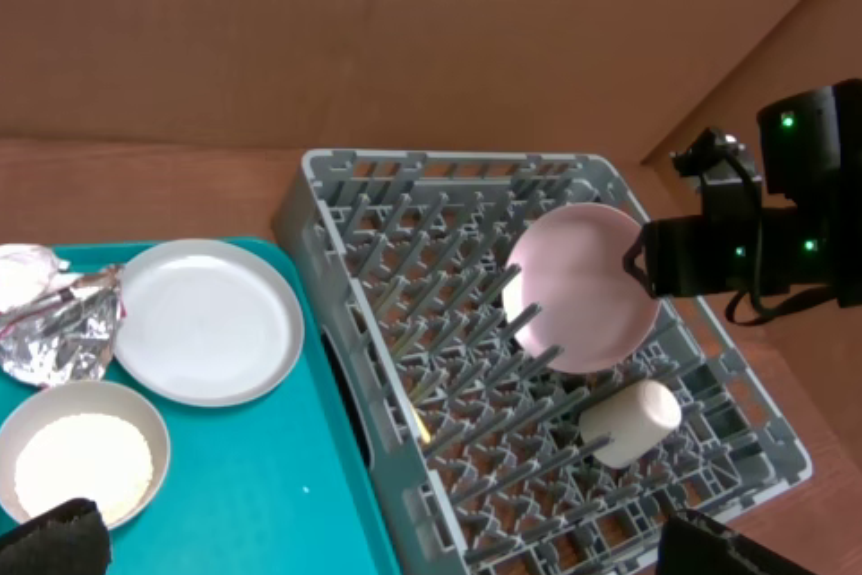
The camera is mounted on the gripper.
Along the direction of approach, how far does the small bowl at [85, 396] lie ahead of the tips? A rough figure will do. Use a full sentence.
Depth-wise, along the approach, the small bowl at [85, 396] lies in front of the fingers by 319 millimetres.
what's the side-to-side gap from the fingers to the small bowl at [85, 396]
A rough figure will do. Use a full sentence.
Seen from the wrist camera, the small bowl at [85, 396] is offset from the fingertips by 238 millimetres left.
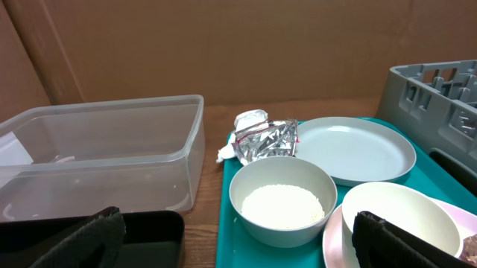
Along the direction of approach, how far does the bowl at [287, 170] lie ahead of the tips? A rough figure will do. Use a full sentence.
Depth-wise, along the approach, the bowl at [287, 170] lies in front of the fingers by 199 millimetres.
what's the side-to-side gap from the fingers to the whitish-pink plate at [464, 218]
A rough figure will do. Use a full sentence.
Seen from the wrist camera, the whitish-pink plate is offset from the fingertips by 239 millimetres right.
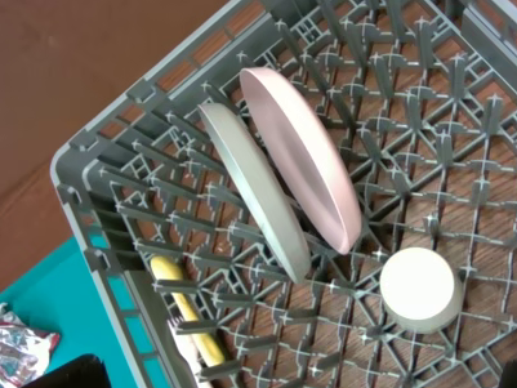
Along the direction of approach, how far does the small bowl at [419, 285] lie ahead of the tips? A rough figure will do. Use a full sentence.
Depth-wise, along the approach, the small bowl at [419, 285] lies in front of the fingers by 208 millimetres.
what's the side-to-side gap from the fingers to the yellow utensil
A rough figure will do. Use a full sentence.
Seen from the wrist camera, the yellow utensil is offset from the fingertips by 167 millimetres left.
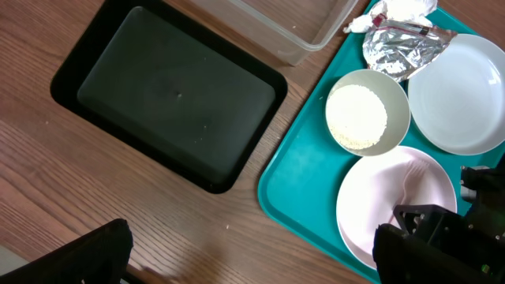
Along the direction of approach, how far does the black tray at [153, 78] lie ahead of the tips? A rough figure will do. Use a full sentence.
Depth-wise, along the approach, the black tray lies in front of the fingers by 303 millimetres.
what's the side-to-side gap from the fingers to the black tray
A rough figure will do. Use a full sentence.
Seen from the wrist camera, the black tray is offset from the fingertips by 145 millimetres left.
